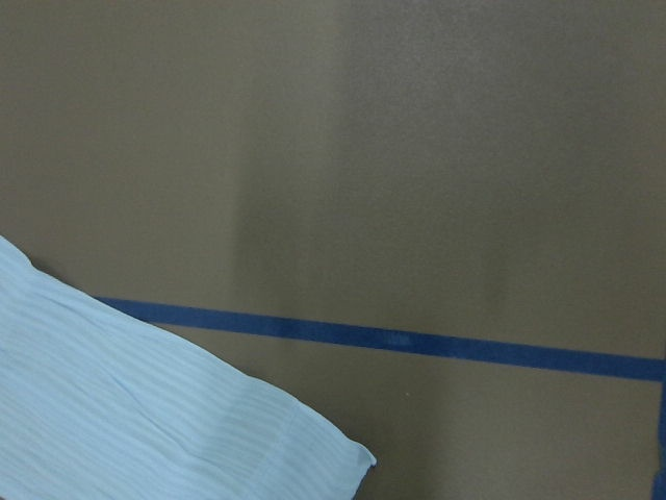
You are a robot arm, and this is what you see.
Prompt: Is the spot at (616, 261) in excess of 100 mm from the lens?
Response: yes

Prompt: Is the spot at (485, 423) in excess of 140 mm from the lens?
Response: yes

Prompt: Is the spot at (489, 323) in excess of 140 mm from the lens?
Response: yes

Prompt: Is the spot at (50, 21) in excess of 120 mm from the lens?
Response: yes

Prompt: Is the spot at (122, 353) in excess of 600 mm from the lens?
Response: no

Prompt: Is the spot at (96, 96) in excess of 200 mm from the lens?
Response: yes

